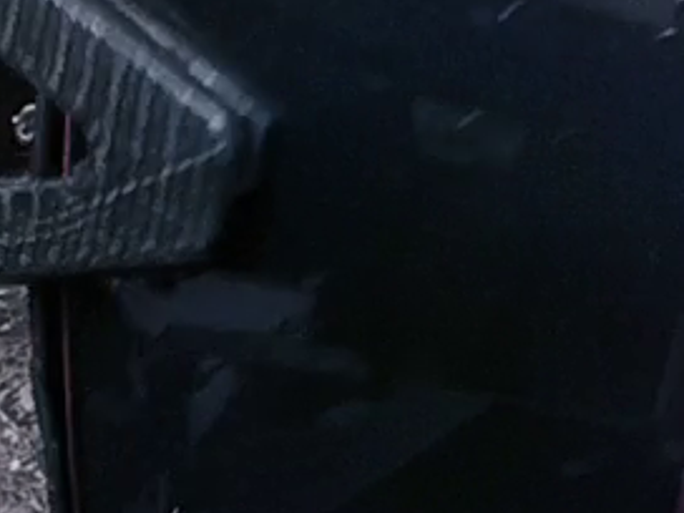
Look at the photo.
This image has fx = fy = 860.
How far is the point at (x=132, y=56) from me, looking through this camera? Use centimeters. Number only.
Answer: 7.4
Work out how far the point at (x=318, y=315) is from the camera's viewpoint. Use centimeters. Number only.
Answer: 8.7
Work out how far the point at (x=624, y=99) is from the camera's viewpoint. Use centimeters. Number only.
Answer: 7.5
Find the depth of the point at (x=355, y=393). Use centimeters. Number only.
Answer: 8.8
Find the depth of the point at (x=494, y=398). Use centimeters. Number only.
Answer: 8.3
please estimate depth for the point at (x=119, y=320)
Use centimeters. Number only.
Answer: 9.5
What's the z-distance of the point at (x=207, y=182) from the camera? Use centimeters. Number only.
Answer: 7.8
